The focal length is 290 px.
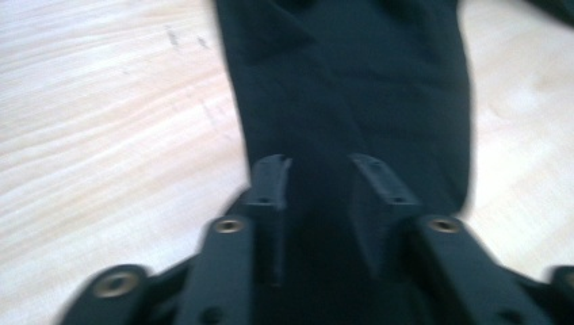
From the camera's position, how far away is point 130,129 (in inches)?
7.56

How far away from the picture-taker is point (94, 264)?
0.15 meters

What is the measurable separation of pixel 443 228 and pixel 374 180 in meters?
0.02

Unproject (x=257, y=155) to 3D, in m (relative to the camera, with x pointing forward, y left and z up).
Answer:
(0.179, 0.018, 0.005)

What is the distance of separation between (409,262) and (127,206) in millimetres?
150

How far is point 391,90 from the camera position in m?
0.20

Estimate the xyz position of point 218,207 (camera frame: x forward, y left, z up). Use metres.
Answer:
(0.163, 0.038, -0.025)

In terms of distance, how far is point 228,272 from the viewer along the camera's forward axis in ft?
0.18

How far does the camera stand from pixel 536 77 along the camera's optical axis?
0.21 metres

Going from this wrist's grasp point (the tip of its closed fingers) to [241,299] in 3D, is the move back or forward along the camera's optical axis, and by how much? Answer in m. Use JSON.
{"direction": "back", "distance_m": 0.064}

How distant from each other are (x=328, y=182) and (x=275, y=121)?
0.178 feet

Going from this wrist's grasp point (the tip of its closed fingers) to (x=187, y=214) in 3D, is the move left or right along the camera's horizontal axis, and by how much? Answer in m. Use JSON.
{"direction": "left", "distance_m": 0.064}

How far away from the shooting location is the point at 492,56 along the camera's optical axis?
224 mm

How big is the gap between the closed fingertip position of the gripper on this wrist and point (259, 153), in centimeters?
7.2

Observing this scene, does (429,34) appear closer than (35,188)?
No

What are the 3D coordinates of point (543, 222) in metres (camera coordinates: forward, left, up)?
(0.156, -0.137, -0.032)

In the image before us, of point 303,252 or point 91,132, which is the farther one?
point 91,132

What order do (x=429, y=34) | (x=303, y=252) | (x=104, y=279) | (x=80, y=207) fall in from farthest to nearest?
(x=429, y=34) → (x=80, y=207) → (x=303, y=252) → (x=104, y=279)

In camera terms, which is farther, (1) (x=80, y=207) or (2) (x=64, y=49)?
(2) (x=64, y=49)

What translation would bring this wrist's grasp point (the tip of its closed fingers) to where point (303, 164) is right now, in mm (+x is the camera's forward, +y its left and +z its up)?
(60, 0, 6)

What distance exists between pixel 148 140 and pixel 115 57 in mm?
94

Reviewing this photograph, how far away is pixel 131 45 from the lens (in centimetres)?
23.9

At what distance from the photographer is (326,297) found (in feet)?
0.41

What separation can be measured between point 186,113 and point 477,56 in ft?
0.73

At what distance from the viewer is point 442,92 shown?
19.9 cm

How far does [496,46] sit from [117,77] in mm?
294

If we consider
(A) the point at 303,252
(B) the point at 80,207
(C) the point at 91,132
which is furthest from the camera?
(C) the point at 91,132
